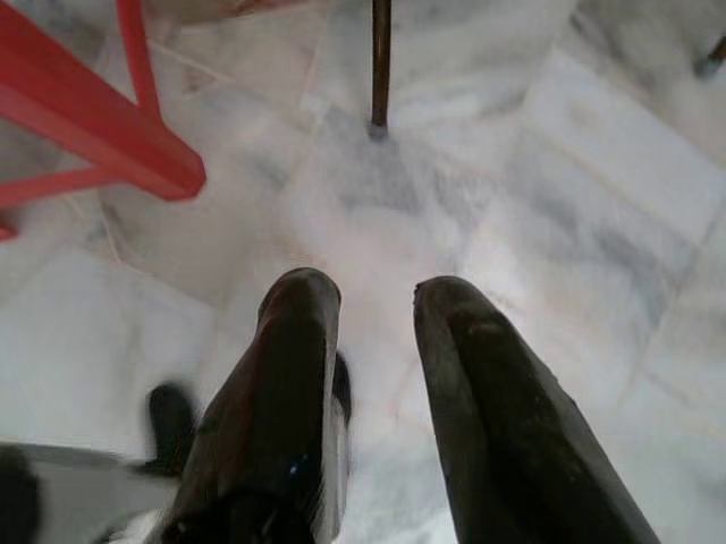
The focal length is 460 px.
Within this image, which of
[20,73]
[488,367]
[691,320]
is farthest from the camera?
[691,320]

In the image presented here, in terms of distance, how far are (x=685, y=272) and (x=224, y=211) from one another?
25.78 inches

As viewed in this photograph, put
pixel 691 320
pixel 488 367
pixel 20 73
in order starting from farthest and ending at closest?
pixel 691 320, pixel 20 73, pixel 488 367

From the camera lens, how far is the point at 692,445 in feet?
1.997

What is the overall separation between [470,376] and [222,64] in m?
0.718

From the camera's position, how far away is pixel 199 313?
0.649 m

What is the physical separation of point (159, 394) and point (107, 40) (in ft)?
1.745

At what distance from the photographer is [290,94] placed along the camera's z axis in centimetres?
66.9

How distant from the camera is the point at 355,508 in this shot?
2.041 feet

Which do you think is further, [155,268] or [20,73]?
[155,268]

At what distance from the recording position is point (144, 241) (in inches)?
26.06

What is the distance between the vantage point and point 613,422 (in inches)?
24.27

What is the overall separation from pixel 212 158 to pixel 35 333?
0.364 m

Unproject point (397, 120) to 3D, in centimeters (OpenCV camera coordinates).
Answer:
(5.9, -20.7, 66.5)

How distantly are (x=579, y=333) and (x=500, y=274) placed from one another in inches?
5.31

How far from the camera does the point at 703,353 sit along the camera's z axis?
617 millimetres

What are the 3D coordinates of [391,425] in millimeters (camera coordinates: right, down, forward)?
(48, 224, 624)

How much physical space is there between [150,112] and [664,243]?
0.701 metres

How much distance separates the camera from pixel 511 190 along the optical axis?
2.120 feet

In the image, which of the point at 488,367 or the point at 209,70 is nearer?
the point at 488,367

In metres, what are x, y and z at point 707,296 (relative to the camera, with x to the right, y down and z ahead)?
(0.484, 0.048, 0.623)

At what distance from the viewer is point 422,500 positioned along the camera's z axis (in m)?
0.618

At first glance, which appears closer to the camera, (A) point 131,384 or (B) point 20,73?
(B) point 20,73
